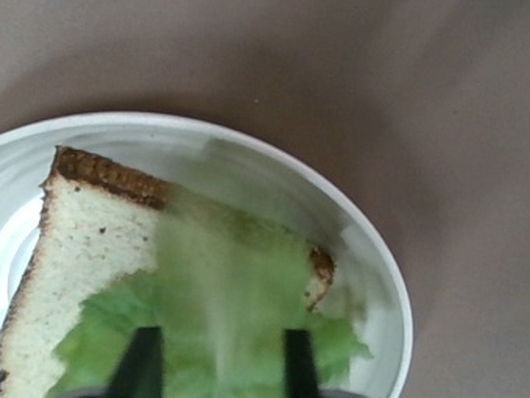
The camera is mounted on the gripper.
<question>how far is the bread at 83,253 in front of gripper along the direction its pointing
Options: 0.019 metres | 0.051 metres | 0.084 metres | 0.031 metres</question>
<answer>0.051 metres</answer>
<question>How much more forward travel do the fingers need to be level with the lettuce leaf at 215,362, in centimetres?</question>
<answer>1.7 centimetres</answer>
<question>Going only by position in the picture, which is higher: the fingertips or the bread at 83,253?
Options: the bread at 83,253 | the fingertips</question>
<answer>the bread at 83,253</answer>
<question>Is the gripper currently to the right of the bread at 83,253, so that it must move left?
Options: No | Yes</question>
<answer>Yes</answer>
